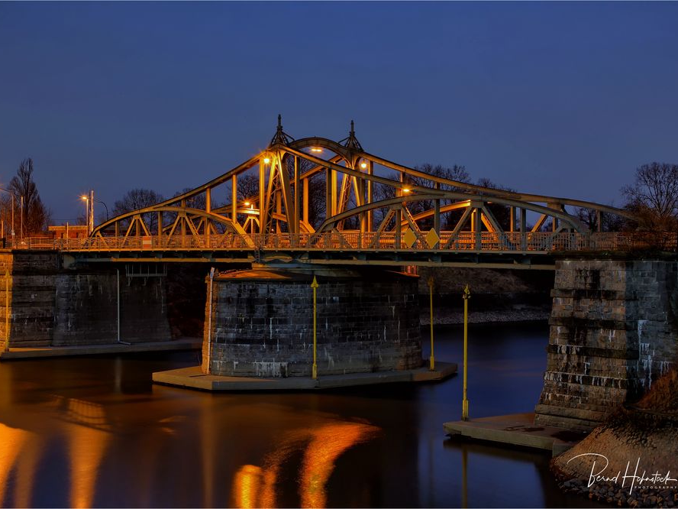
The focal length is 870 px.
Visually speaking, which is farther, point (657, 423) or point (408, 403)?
point (408, 403)

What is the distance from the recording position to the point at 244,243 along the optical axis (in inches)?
1729

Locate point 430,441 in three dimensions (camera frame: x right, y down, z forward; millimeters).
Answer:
(3056, 6256, 29076)

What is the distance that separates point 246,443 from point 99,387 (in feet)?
47.9

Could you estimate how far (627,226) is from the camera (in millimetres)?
35123

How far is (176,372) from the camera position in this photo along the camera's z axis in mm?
41459

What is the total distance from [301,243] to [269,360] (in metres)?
5.77

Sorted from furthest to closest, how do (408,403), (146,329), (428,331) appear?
(428,331) → (146,329) → (408,403)

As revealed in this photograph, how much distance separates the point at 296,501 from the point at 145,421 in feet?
40.3

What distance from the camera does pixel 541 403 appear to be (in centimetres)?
2789

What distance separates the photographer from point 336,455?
2707 cm

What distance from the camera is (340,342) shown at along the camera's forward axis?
39.7m

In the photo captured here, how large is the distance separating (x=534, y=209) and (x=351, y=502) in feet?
44.0

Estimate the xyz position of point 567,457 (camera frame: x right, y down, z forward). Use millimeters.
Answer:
(6362, 5641, 24213)

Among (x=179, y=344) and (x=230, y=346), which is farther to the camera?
(x=179, y=344)

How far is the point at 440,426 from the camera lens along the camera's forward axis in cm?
3120

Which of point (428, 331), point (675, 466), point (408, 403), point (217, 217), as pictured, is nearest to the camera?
point (675, 466)

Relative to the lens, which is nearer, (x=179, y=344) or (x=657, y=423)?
(x=657, y=423)

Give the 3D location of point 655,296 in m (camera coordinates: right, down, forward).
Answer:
(9.51, 1.25, 26.21)

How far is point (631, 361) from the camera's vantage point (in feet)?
85.4

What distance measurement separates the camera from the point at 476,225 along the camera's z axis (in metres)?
32.6

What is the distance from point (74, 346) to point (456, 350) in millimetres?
24082

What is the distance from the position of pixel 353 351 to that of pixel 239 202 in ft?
50.1
